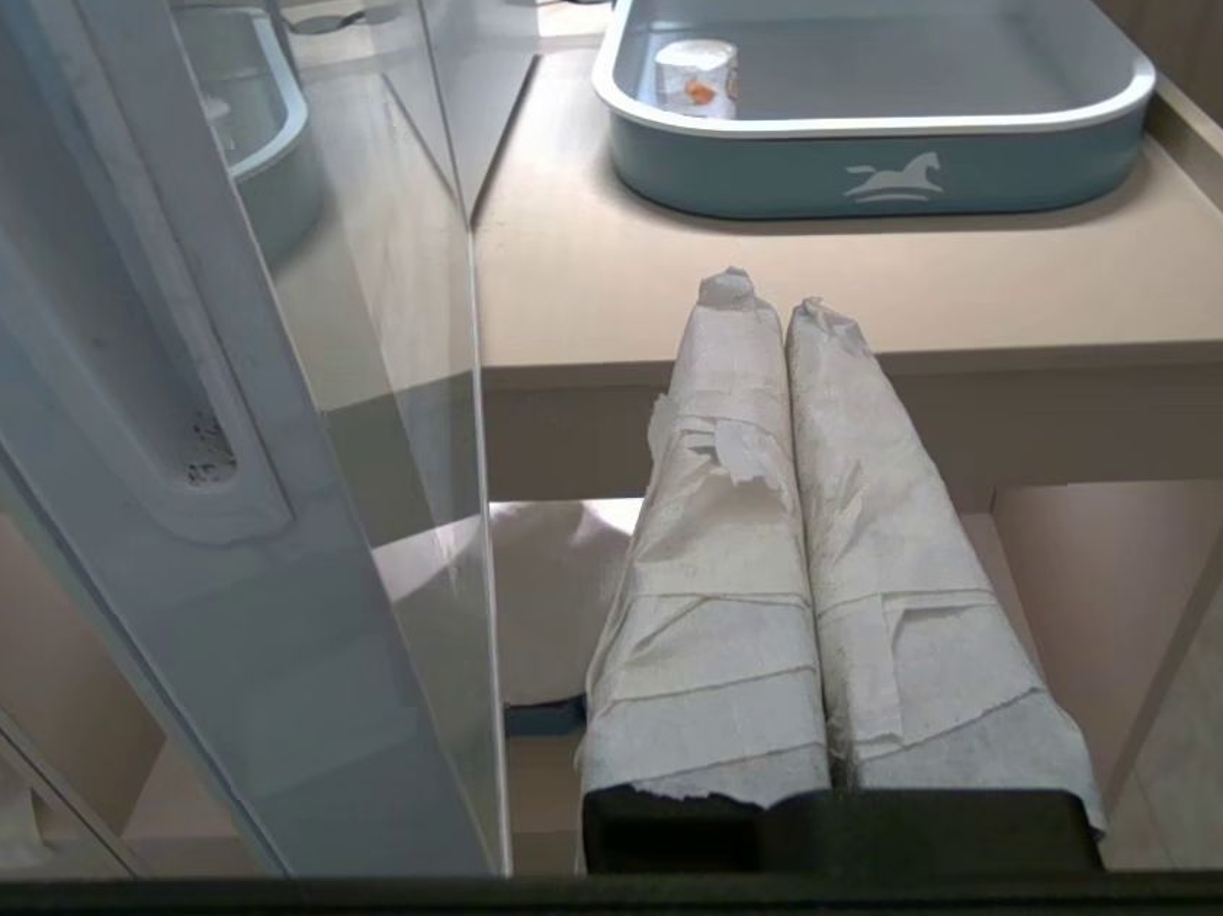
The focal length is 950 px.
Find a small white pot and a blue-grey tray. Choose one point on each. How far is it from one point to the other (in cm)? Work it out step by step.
Small white pot: at (697, 79), depth ≈ 57.9 cm
Blue-grey tray: at (885, 167), depth ≈ 53.6 cm
Gap across the image ≈ 12.4 cm
Depth gap = 57.9 - 53.6 = 4.3 cm
Total distance = √(gap across the image² + depth gap²) = √(12.4² + 4.3²) = 13.1 cm
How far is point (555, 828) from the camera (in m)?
0.78
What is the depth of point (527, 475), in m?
0.51
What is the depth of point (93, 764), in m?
0.77
